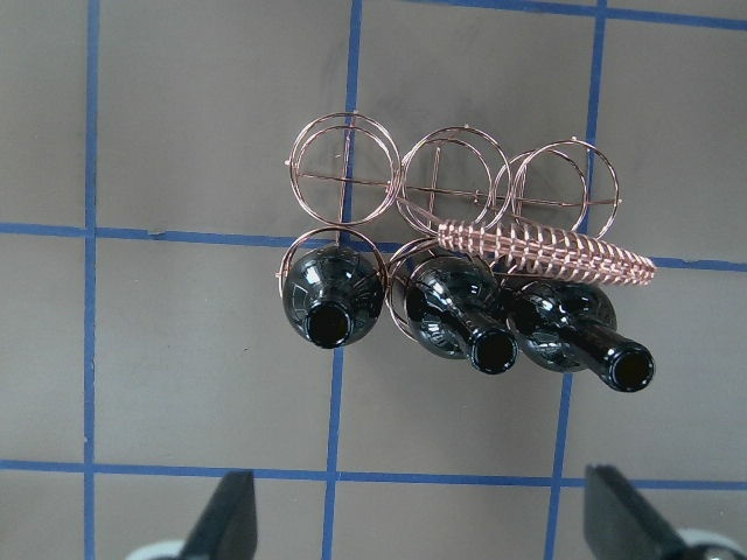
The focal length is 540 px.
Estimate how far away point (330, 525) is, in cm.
56.3
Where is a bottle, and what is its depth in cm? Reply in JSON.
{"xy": [333, 288], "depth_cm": 34.6}
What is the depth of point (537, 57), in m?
0.523
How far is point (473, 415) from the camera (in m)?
0.559
